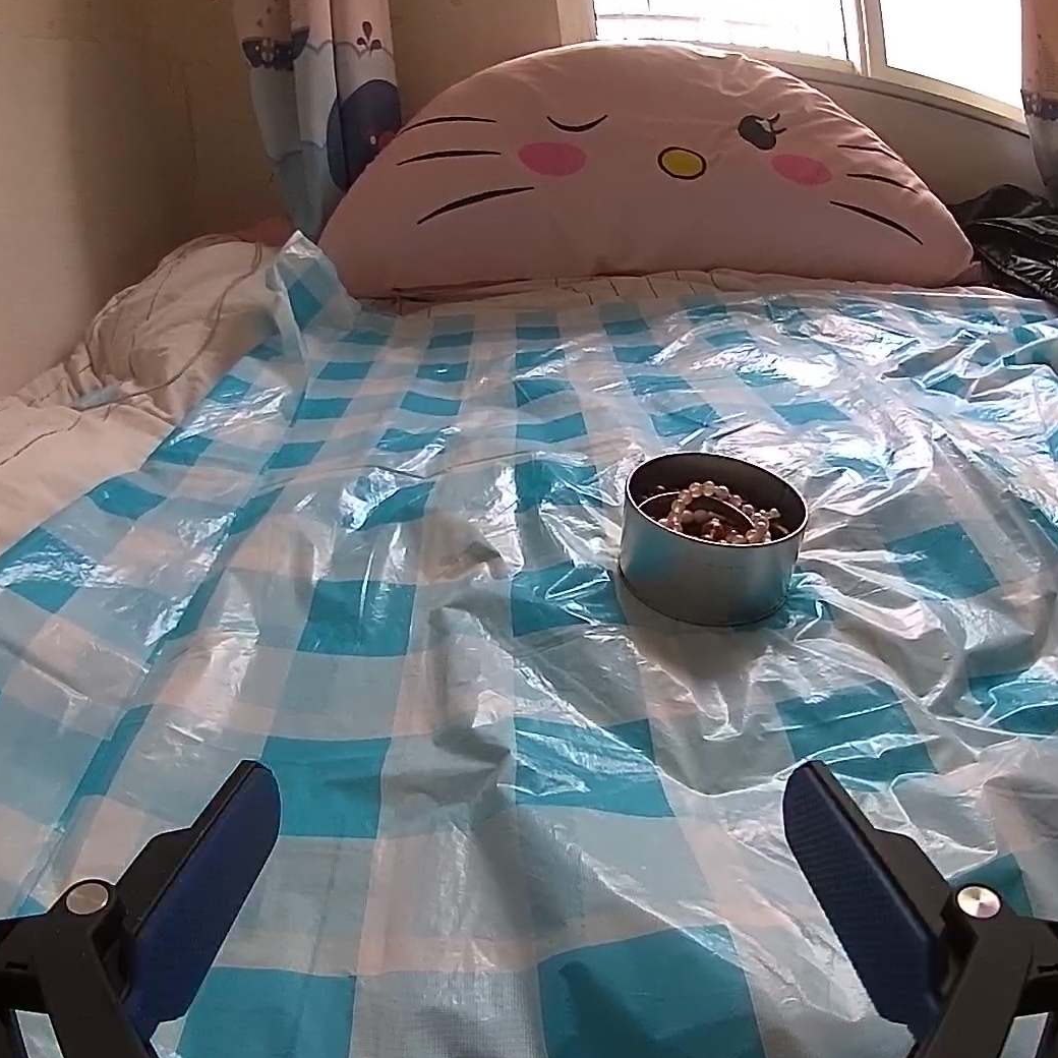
The round metal tin seen at x=711, y=575 from the blue-and-white checked plastic sheet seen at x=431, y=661, distance?
Answer:
Approx. 139 mm
How wide does the hand have to open to take the round metal tin?
Answer:
Approx. 90 mm
So which is further, the pink cat-face pillow or the round metal tin?
Answer:
The pink cat-face pillow
